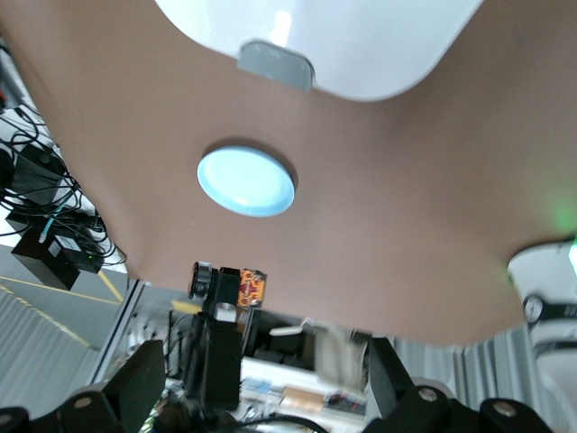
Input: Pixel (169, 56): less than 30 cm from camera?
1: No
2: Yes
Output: 1
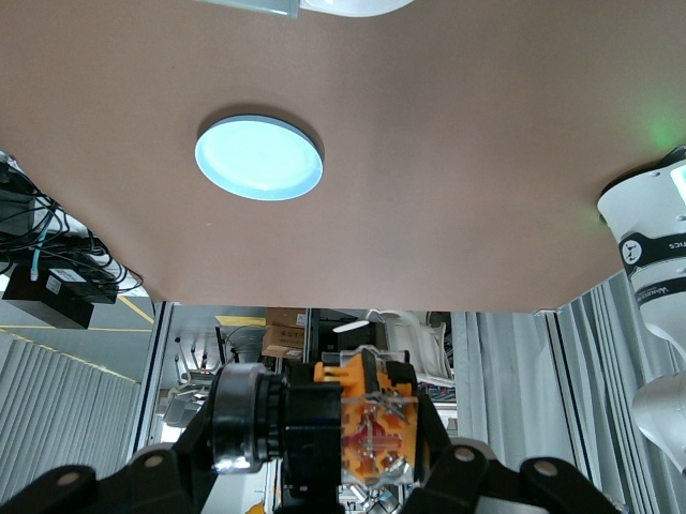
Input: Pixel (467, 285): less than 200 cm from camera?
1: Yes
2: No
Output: 1
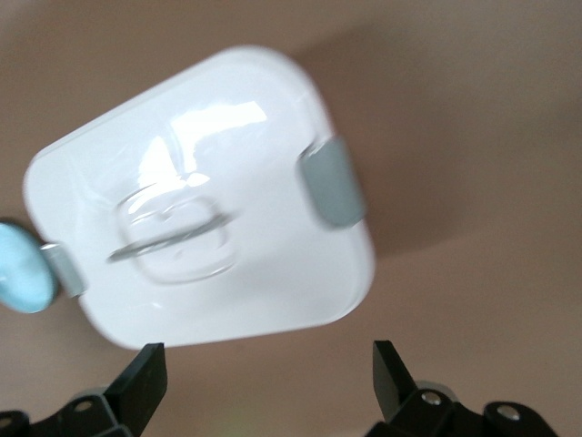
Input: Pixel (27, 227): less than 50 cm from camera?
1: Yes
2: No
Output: 2
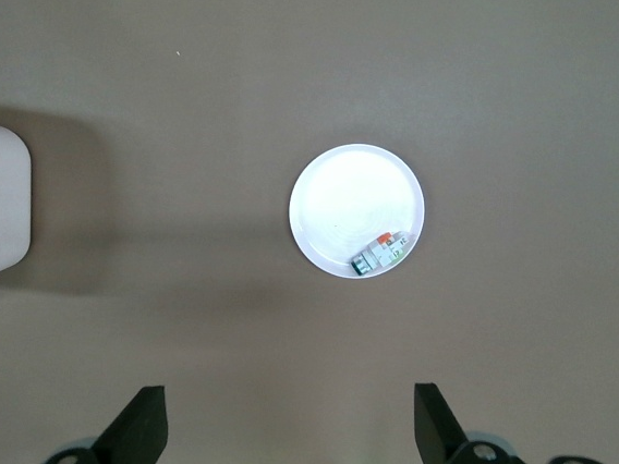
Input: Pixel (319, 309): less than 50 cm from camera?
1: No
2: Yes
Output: 1
